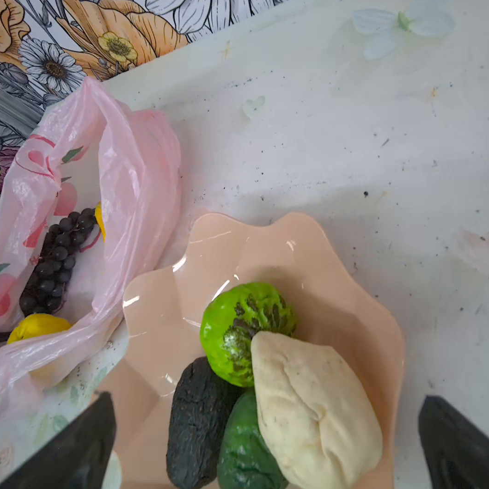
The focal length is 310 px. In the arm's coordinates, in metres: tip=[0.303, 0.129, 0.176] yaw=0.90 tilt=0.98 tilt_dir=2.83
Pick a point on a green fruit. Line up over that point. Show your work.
Green fruit: pixel (250, 309)
Spot straight below the gripper: (339, 400)
Gap right in the image ~ -0.062 m
Gap up in the image ~ 0.052 m
Image right, in the arm's axes = (cos(yaw), sin(yaw)) = (cos(0.90), sin(0.90)) = (0.622, 0.783)
Image up, in the arm's axes = (-sin(yaw), cos(yaw)) = (-0.783, 0.622)
Move = gap right * image right + gap up * image up = -0.062 * (0.622, 0.783) + 0.052 * (-0.783, 0.622) = (-0.079, -0.016) m
Goal = tip + move = (0.303, 0.129) + (-0.079, -0.016) = (0.224, 0.113) m
Length of the move = sqrt((-0.079)**2 + (-0.016)**2) = 0.081 m
Already lined up (within 0.02 m)? 0.081 >= 0.02, so no
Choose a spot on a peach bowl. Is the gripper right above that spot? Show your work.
Peach bowl: pixel (284, 253)
Spot straight below the gripper: (339, 400)
Gap right in the image ~ -0.048 m
Gap up in the image ~ 0.100 m
Image right, in the arm's axes = (cos(yaw), sin(yaw)) = (cos(0.90), sin(0.90)) = (0.622, 0.783)
Image up, in the arm's axes = (-sin(yaw), cos(yaw)) = (-0.783, 0.622)
Move = gap right * image right + gap up * image up = -0.048 * (0.622, 0.783) + 0.100 * (-0.783, 0.622) = (-0.108, 0.025) m
Goal = tip + move = (0.303, 0.129) + (-0.108, 0.025) = (0.195, 0.154) m
Length of the move = sqrt((-0.108)**2 + 0.025**2) = 0.111 m
Lined up (within 0.02 m)? 0.111 >= 0.02, so no
